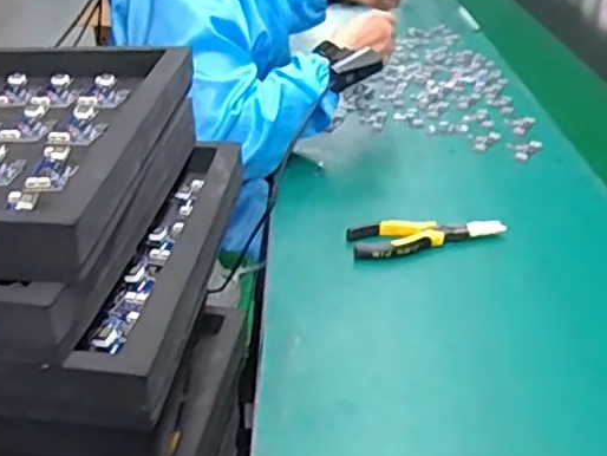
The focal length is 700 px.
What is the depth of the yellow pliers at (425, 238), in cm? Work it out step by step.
Opposite edges: (353, 247), (505, 225)
True size across the line of sight ≈ 16.3 cm
Apparent size = √((505 - 353)² + (247 - 225)²) = 154 px
Depth = focal length × true size / apparent size = 700 × 16.3 / 154 = 74.1 cm
